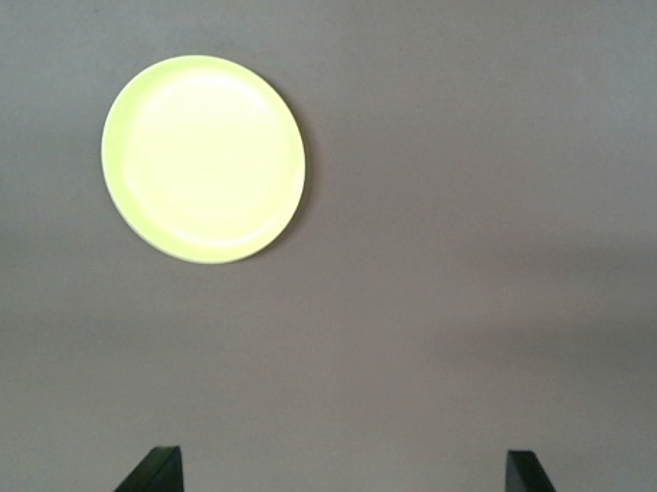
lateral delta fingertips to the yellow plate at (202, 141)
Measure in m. 0.155 metres left
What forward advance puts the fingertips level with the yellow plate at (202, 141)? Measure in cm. 35.7 centimetres
